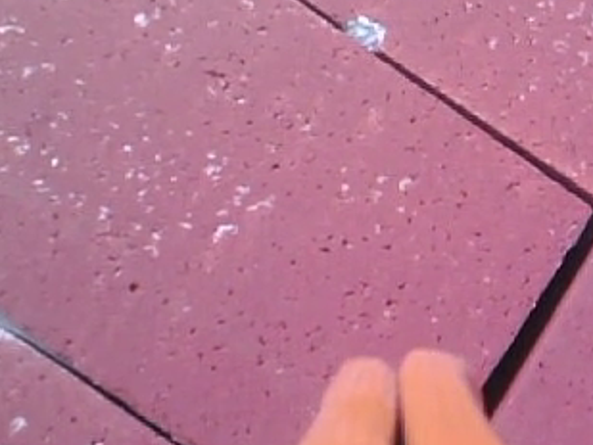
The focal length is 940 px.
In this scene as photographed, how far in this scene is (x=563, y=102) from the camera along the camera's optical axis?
0.27m

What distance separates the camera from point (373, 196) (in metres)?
0.26

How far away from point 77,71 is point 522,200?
129 mm

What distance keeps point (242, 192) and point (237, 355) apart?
4.4 cm

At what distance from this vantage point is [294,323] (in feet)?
0.84

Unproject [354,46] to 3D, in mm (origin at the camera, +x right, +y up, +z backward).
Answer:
(17, 51, -274)

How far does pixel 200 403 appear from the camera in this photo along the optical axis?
250mm

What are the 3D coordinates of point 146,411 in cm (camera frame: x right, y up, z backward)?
(-3.7, -4.8, -24.9)

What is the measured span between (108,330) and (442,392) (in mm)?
163

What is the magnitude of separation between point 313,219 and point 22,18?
0.10 meters

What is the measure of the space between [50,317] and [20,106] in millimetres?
58

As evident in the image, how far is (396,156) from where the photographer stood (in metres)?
0.27

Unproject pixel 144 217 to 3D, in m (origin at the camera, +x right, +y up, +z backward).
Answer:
(-0.040, 0.001, -0.260)

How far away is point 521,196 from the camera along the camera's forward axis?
0.27m

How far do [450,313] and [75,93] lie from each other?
11.9cm

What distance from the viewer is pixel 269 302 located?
0.839ft

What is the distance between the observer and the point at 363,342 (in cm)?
25.4

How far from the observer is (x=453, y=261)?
261mm
